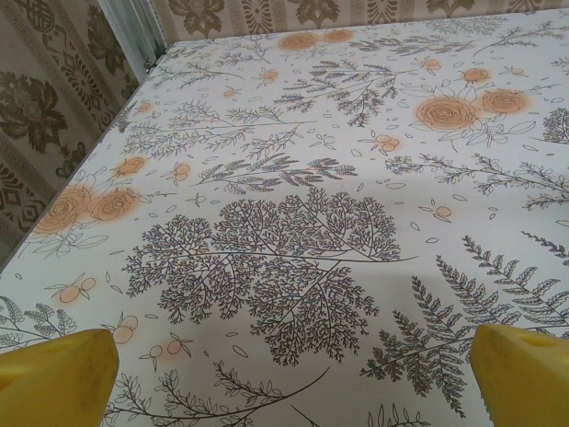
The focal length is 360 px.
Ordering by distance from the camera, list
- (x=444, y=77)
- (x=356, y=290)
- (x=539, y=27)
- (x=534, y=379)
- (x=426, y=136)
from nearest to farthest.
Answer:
(x=534, y=379), (x=356, y=290), (x=426, y=136), (x=444, y=77), (x=539, y=27)

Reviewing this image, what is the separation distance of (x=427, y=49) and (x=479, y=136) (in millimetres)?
126

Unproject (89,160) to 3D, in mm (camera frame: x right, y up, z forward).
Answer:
(-157, 42, 286)

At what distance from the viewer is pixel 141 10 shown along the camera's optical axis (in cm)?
42.0

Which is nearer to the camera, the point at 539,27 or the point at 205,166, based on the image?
the point at 205,166

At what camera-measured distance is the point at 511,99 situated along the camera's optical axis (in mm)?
252

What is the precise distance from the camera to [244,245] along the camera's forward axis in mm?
207

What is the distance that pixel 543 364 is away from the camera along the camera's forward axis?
0.225 ft

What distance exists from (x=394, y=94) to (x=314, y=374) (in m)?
0.217

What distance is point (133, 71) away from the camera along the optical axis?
1.473 ft

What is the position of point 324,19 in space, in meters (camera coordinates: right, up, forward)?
(0.045, 0.222, 0.407)

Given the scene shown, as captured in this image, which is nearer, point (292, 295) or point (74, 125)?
point (292, 295)

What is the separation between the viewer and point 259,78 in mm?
327

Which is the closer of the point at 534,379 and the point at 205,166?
the point at 534,379

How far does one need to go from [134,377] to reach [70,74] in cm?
32.5

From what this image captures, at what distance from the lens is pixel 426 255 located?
0.183 m

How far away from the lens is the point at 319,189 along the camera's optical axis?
0.741 feet

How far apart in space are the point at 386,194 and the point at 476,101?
0.113 m

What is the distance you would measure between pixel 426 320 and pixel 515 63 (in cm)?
23.7

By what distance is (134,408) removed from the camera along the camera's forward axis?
15.8 cm

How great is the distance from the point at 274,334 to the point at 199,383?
0.130 ft

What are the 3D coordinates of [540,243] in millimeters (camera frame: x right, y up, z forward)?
(129, -15, 177)

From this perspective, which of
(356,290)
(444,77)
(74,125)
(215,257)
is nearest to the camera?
(356,290)
